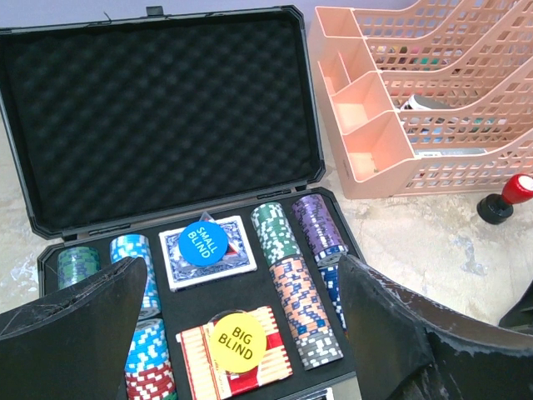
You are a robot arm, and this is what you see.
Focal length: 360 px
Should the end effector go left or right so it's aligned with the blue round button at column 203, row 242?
Left.
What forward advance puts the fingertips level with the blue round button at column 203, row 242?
5.3 inches.
